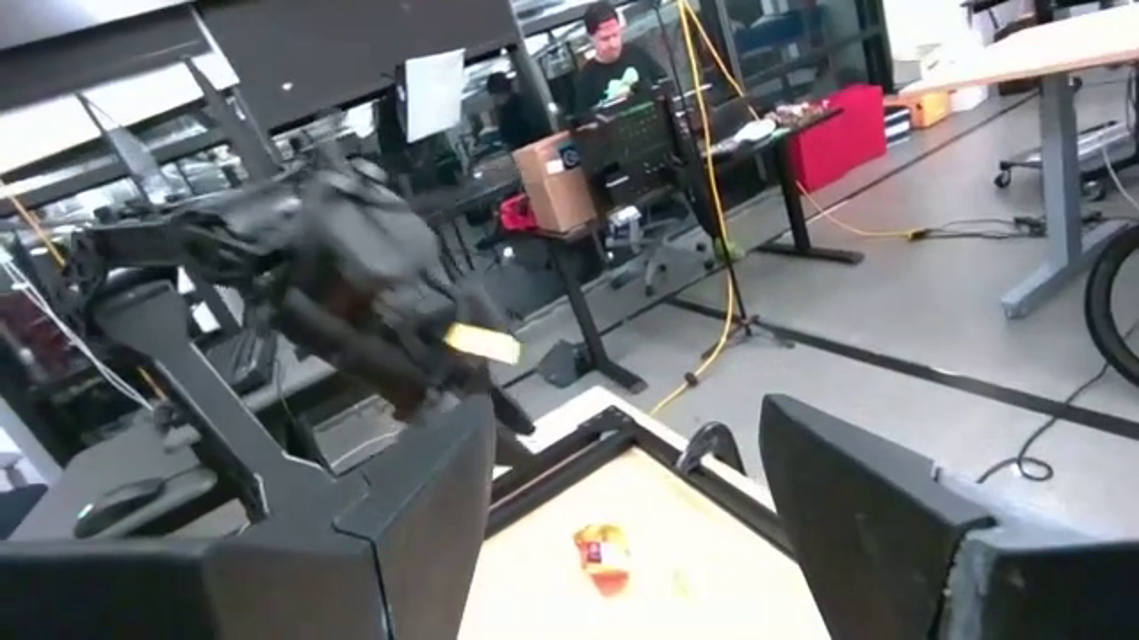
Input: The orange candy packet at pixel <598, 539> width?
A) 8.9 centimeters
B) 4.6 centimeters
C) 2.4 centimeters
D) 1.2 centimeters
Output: B) 4.6 centimeters
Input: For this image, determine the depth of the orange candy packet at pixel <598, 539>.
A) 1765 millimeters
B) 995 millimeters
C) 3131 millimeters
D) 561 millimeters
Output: D) 561 millimeters
